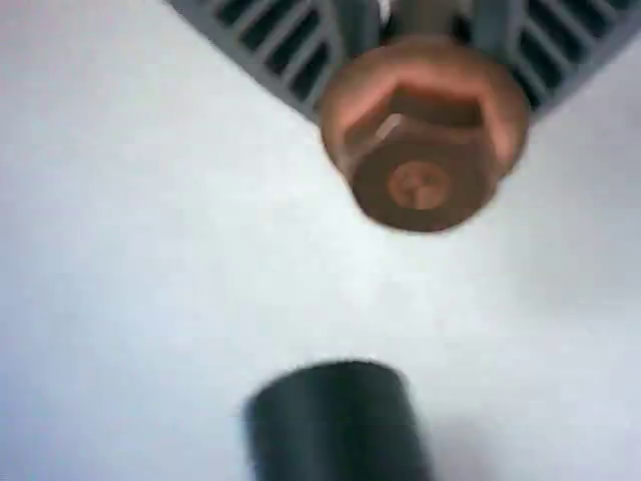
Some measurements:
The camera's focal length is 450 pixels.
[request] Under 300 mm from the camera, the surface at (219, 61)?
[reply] Yes
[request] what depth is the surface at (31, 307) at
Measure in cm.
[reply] Roughly 18.2 cm from the viewpoint.
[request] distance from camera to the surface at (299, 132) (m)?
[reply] Approximately 0.154 m.
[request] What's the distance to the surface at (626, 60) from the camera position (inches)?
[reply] The camera is 5.8 in from the surface at (626, 60).
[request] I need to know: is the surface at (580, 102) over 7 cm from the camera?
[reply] Yes
